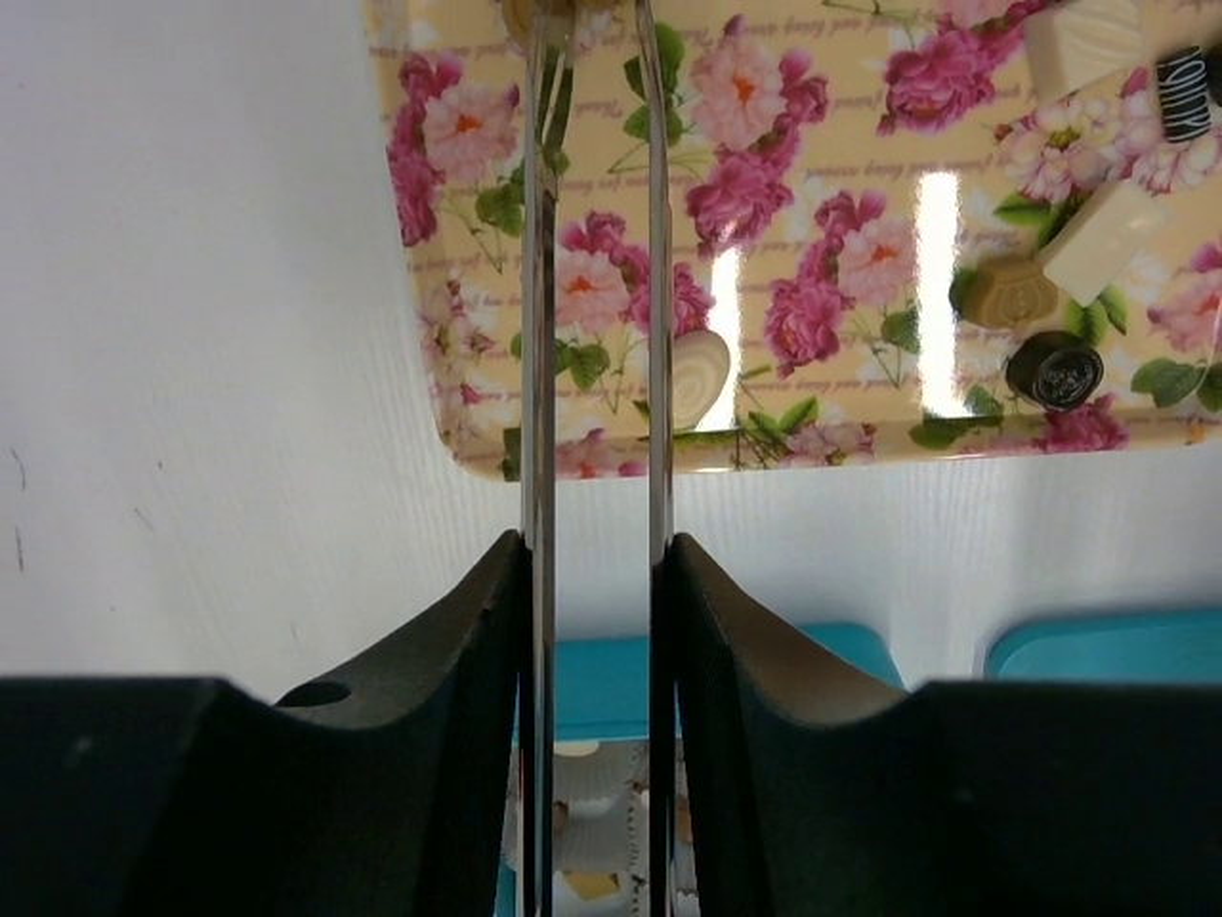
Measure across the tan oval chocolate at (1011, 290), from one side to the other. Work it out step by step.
Physical span ≈ 2.4 cm
Edges: (1011, 256), (1011, 327)
Span in pixels = 327 - 256 = 71 px
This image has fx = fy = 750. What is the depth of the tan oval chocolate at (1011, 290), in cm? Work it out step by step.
Depth = focal length × physical span / span in pixels = 750 × 2.4 / 71 = 25.4 cm
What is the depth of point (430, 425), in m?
0.299
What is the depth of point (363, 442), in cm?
30.4
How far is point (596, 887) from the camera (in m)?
0.370
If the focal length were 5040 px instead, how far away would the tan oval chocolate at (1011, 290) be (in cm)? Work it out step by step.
Depth = focal length × physical span / span in pixels = 5040 × 2.4 / 71 = 170.4 cm
